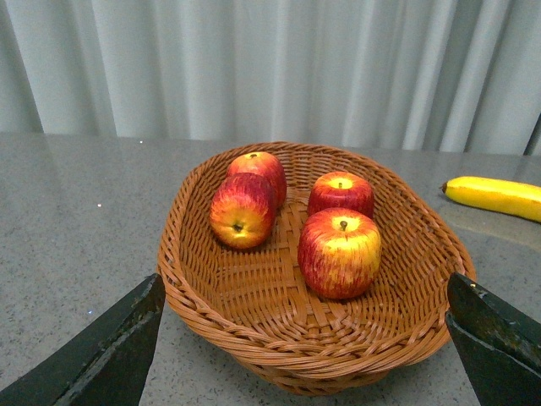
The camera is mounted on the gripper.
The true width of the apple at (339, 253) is 66 mm.
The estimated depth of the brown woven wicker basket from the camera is 275 mm.
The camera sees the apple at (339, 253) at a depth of 252 mm.
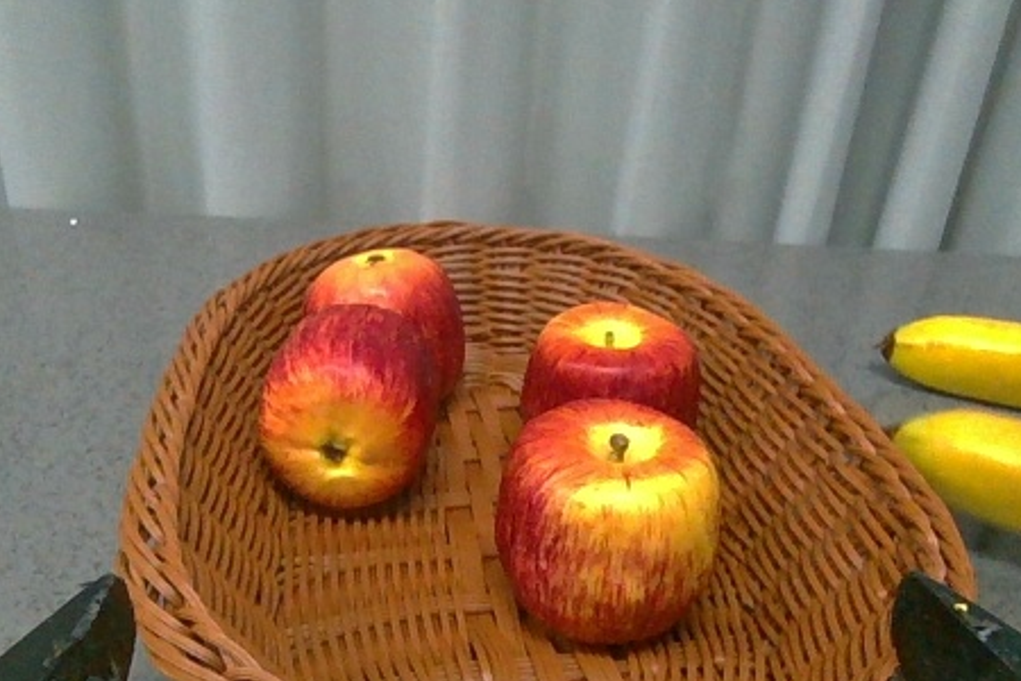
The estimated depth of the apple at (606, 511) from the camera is 252 mm.
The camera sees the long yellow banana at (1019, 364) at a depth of 438 mm.
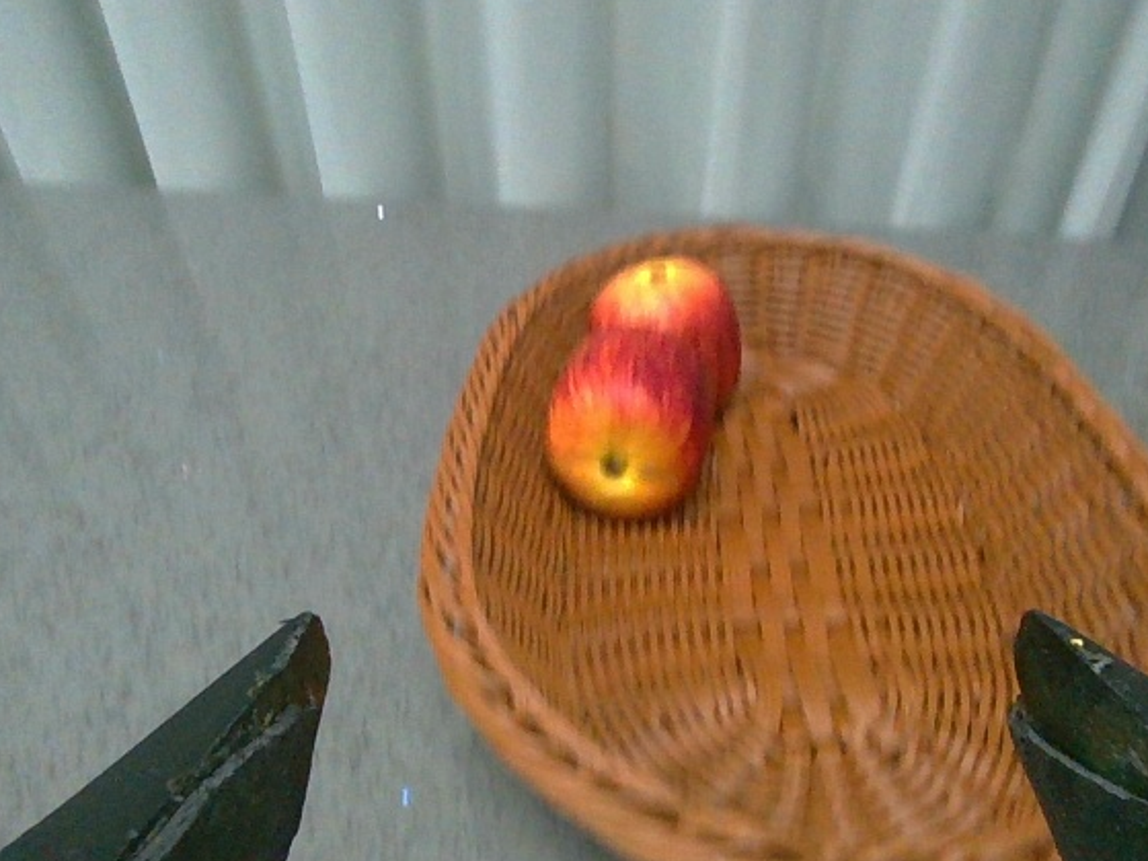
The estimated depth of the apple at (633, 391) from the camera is 295 mm.
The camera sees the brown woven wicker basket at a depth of 264 mm.
